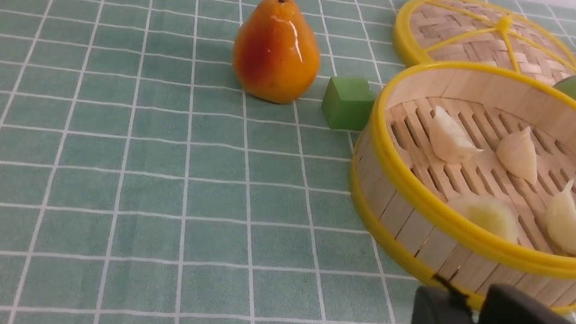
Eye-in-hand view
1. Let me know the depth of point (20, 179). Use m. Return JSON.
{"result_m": 0.382}
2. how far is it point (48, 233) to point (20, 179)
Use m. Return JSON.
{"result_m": 0.055}
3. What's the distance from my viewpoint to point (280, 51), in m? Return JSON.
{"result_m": 0.468}
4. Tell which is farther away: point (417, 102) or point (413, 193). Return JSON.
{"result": "point (417, 102)"}
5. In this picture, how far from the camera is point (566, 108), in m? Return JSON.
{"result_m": 0.495}
